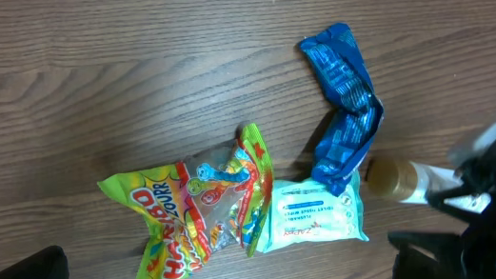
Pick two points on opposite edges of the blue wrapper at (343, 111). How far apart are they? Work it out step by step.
Physical size ~ 16.6 cm
Edges: (336, 24), (350, 178)
Size in the image = sqrt((350 - 336)**2 + (178 - 24)**2) = 155 px
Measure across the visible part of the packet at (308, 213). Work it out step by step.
Physical size ~ 6.6 cm
Edges: (305, 180), (312, 241)
Size in the image = sqrt((312 - 305)**2 + (241 - 180)**2) = 61 px
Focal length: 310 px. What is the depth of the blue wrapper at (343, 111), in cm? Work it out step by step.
Depth = focal length * physical size / size in the image = 310 * 16.6 / 155 = 33.2 cm
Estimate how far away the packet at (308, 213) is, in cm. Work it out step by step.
Depth = focal length * physical size / size in the image = 310 * 6.6 / 61 = 33.5 cm
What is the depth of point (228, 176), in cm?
30.5
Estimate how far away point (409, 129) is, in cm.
37.8
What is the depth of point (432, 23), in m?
0.366
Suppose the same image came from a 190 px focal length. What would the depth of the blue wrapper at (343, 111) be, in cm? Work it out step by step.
Depth = focal length * physical size / size in the image = 190 * 16.6 / 155 = 20.3 cm
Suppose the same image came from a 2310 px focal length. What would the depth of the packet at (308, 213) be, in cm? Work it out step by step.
Depth = focal length * physical size / size in the image = 2310 * 6.6 / 61 = 249.9 cm
